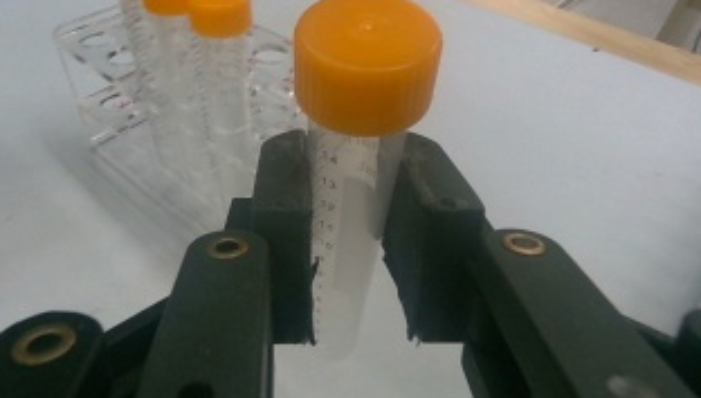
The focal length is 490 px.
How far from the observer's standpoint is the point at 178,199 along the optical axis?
0.817 feet

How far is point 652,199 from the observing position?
28.3cm

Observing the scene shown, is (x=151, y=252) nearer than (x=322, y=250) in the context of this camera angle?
No

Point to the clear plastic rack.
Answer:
(99, 77)

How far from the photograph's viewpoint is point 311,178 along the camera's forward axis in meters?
0.079

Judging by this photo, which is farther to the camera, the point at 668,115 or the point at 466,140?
the point at 668,115

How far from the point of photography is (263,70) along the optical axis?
21.9 cm

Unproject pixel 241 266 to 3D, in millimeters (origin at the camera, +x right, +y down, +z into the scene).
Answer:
(-15, 9, 67)

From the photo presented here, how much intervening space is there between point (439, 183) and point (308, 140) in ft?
0.074

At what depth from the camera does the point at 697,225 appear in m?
0.271

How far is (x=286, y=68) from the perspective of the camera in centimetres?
22.1

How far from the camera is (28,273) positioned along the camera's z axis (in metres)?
0.214

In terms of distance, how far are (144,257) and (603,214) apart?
237 mm

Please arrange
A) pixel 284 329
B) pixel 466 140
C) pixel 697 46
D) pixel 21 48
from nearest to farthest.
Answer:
pixel 284 329, pixel 466 140, pixel 21 48, pixel 697 46

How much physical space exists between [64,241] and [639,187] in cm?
30.9

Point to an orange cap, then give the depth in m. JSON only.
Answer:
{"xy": [362, 77], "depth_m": 0.056}

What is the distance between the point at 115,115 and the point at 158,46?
0.087m

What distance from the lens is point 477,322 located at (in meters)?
0.078

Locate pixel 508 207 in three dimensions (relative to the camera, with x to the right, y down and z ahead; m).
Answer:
(0.084, 0.005, 0.269)
